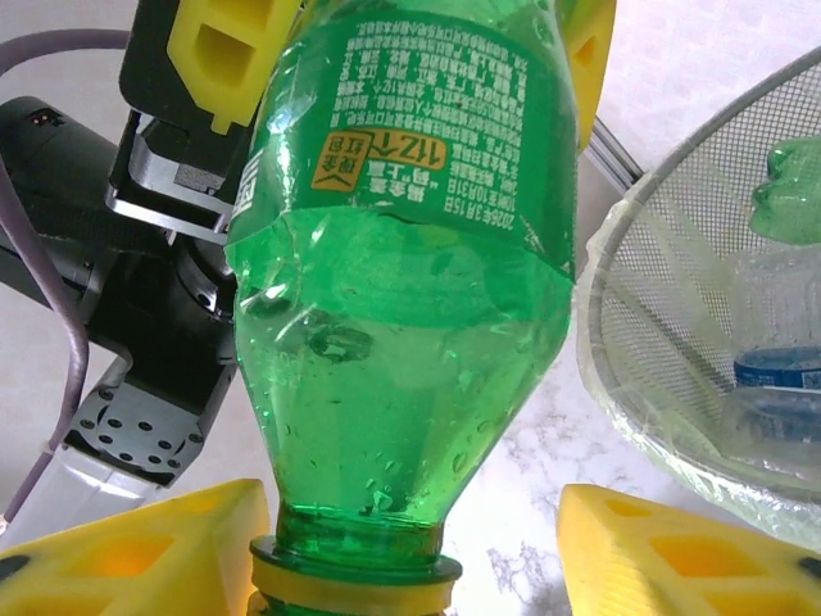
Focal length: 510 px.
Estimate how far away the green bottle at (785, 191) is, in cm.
29.8
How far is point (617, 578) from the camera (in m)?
0.069
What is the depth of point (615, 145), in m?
0.843
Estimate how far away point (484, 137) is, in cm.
6.3
